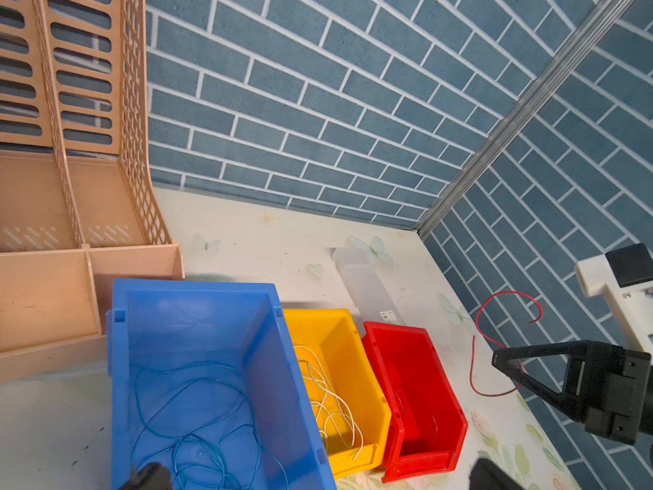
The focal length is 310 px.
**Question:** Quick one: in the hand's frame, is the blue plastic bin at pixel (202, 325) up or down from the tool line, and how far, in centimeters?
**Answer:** 9.8 cm down

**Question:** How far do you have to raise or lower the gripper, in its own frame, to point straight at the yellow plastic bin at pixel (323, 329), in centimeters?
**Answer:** 15.4 cm down

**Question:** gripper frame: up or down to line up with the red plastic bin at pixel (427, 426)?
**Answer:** Down

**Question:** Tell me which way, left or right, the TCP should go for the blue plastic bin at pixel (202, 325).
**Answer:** Left

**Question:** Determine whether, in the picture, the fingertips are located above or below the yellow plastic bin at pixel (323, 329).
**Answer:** Below

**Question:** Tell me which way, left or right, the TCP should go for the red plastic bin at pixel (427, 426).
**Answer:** Right

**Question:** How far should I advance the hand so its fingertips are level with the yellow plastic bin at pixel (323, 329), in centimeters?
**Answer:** Roughly 29.7 cm

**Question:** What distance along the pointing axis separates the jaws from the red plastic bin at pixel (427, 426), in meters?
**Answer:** Roughly 0.249 m

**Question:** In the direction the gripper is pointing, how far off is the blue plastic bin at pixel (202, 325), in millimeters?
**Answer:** Roughly 222 mm

